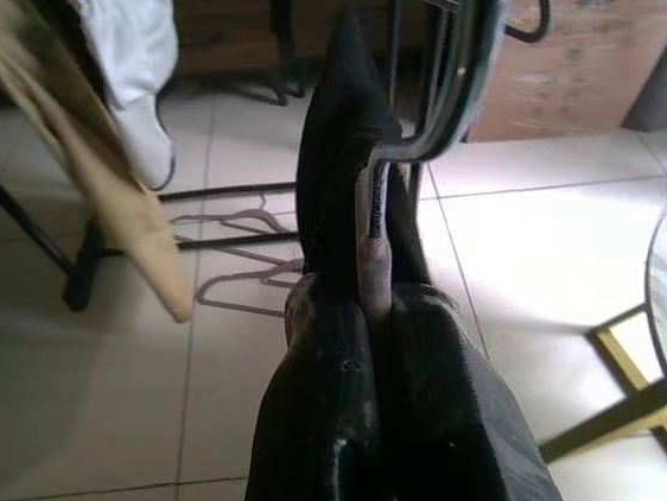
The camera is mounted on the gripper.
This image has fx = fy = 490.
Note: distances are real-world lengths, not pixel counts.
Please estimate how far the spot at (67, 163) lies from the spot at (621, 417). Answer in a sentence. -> The actual distance between the spot at (67, 163) and the spot at (621, 417) is close to 72.3 cm.
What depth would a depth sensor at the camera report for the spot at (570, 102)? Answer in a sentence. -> From the viewpoint of this photo, the spot at (570, 102) is 104.1 cm away.
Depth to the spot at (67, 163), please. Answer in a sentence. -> The distance between the lens and the spot at (67, 163) is 49.2 cm.
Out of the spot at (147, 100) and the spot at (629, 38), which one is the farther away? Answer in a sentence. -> Of the spot at (147, 100) and the spot at (629, 38), the more distant from the viewpoint is the spot at (629, 38).
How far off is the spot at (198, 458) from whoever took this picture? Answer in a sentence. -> Measured from the camera, the spot at (198, 458) is 79.6 cm away.
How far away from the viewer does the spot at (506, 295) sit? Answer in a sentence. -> The z-distance from the camera to the spot at (506, 295) is 93.9 cm.
